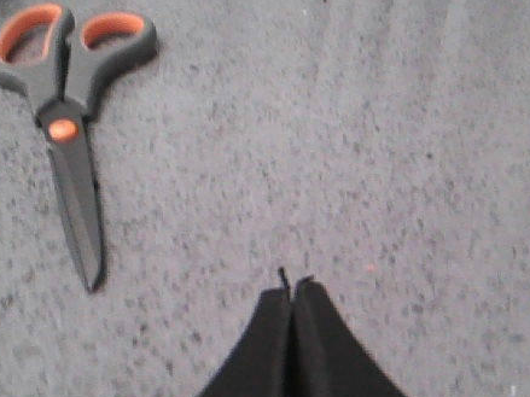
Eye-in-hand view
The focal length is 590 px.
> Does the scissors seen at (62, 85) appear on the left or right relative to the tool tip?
Left.
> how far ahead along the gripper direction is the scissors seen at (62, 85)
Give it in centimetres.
16 cm.
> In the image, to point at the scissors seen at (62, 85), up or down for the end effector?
Up.
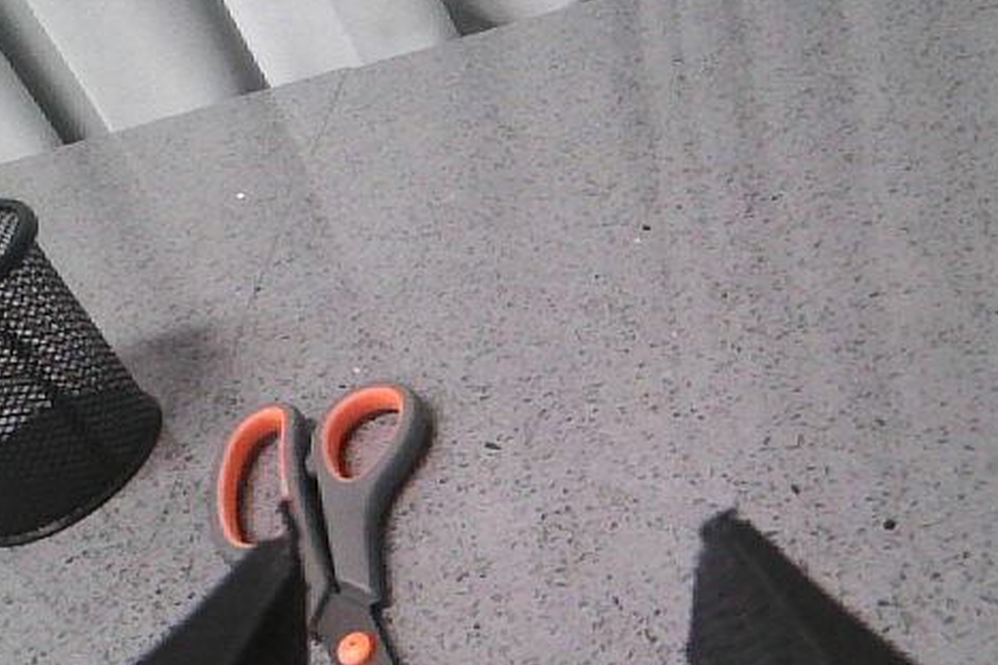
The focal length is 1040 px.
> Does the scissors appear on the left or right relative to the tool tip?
Left.
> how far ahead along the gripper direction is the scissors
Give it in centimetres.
19 cm.
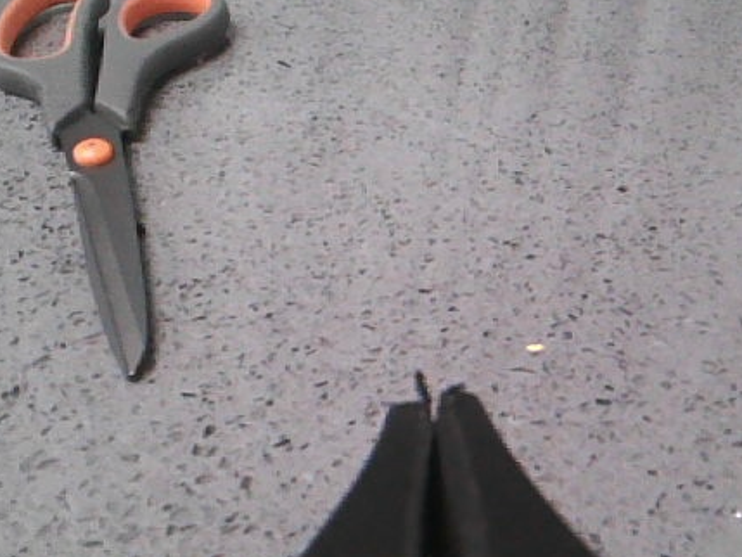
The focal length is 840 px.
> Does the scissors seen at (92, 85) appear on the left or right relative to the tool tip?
Left.
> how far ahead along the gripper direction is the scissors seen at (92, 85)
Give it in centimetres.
17 cm.
